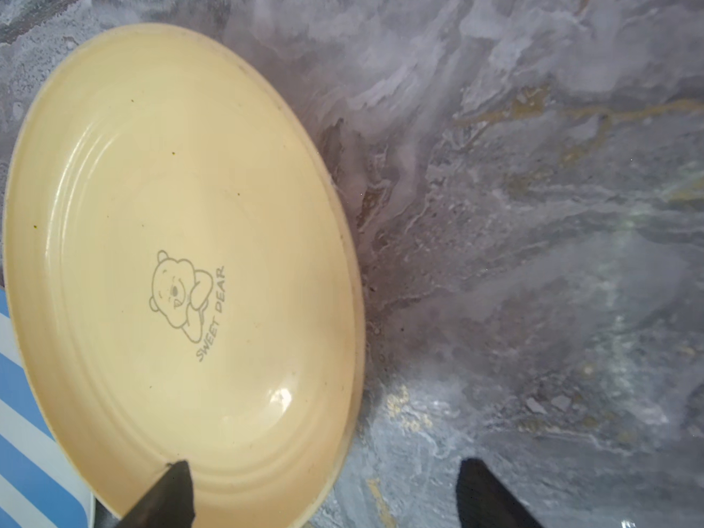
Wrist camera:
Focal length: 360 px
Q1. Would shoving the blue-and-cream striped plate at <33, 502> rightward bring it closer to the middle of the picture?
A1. yes

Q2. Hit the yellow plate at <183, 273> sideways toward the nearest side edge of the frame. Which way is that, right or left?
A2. left

